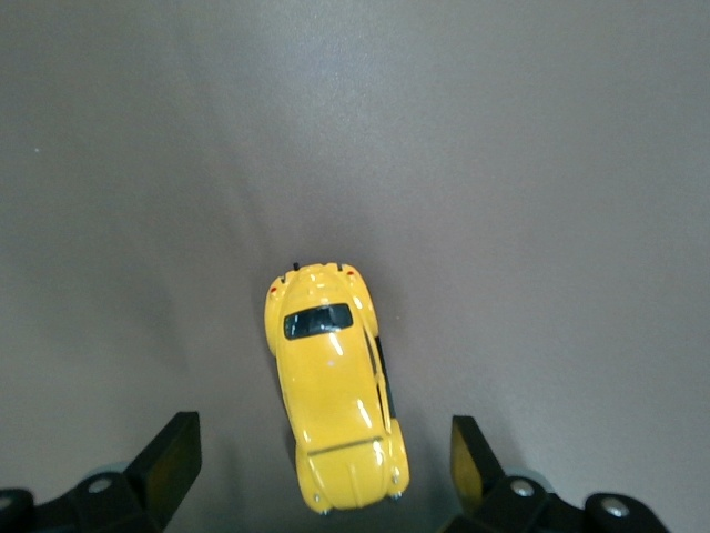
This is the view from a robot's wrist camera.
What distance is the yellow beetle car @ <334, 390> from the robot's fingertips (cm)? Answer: About 1.3 cm from the yellow beetle car @ <334, 390>.
